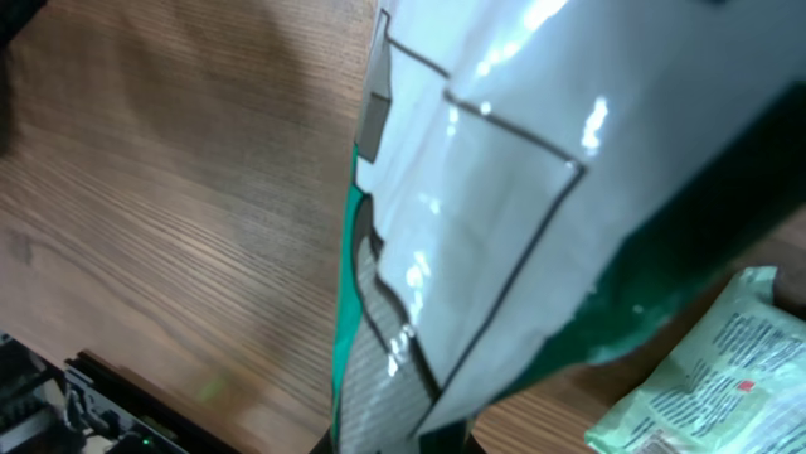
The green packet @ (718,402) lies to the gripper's right.
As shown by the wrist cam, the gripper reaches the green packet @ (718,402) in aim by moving down.
